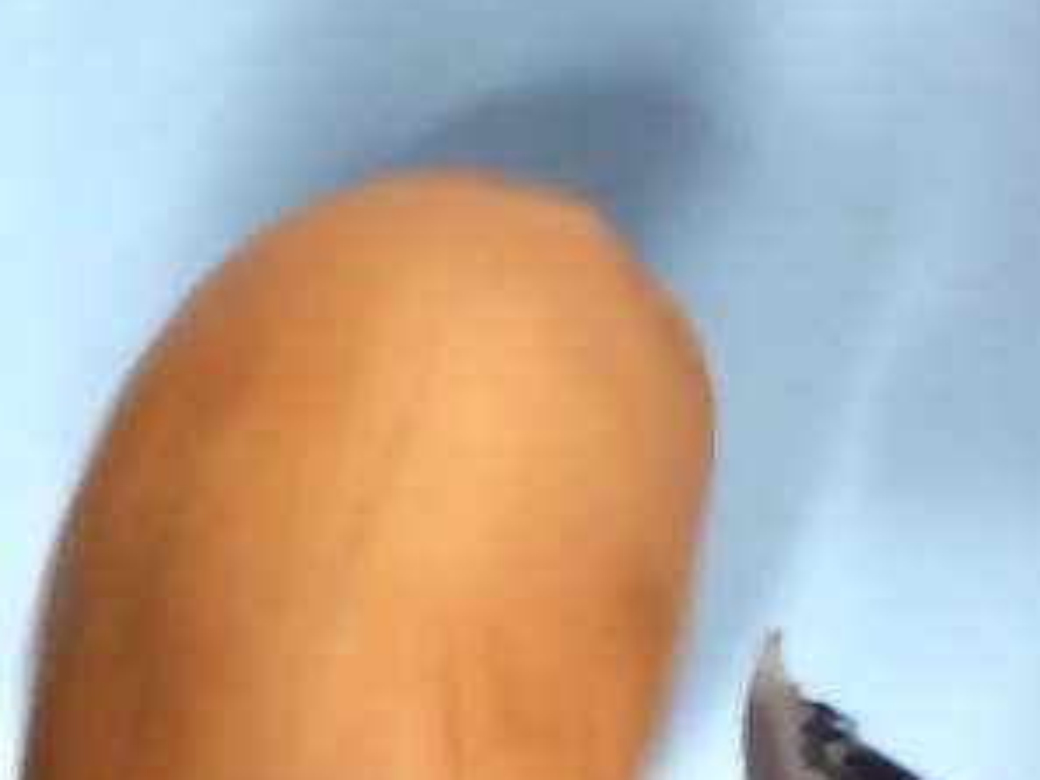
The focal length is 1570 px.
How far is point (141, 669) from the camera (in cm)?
11.5
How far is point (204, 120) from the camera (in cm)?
15.4
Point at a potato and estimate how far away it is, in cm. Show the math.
Position in the image: (362, 613)
Opposite edges: (44, 611), (643, 756)
Size in the image = sqrt((643 - 44)^2 + (756 - 611)^2) = 616 px
Real size ≈ 4.7 cm
Distance = focal length * real size / size in the image = 1570 * 4.7 / 616 = 12.0 cm
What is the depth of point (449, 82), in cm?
15.2
